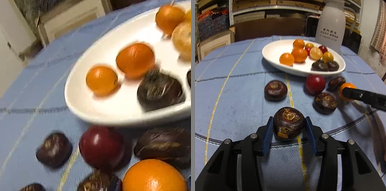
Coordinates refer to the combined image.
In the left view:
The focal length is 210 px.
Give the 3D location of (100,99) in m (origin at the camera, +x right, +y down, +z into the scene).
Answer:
(0.006, 0.005, 0.248)

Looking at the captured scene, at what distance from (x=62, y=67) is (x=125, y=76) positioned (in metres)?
0.230

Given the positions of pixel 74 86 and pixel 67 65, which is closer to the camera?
pixel 74 86

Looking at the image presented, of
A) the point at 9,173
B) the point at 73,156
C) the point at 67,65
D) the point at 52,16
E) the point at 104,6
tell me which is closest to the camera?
the point at 73,156

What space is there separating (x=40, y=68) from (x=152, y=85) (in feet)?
1.458

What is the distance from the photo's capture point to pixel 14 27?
4.745 feet

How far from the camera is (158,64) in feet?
0.799

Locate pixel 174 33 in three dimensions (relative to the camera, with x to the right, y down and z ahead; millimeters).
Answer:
(82, -70, 212)

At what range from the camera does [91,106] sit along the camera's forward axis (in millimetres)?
238

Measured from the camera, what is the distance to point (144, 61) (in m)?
0.221

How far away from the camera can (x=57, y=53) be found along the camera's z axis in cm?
58.0

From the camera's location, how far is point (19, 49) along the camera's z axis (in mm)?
1479

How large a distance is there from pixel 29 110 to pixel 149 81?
0.279 meters

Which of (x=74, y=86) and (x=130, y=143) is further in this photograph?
(x=74, y=86)

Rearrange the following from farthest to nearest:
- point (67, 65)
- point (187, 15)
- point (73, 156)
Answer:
point (67, 65)
point (187, 15)
point (73, 156)

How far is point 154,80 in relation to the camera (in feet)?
0.567

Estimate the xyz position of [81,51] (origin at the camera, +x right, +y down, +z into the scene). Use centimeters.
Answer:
(-3.4, -10.1, 47.4)

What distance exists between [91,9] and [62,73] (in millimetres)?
917

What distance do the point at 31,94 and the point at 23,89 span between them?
7.9 centimetres

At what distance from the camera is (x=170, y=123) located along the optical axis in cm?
17.4

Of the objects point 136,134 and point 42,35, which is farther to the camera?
point 42,35

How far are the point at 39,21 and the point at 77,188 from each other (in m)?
1.548

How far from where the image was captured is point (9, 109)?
1.562ft
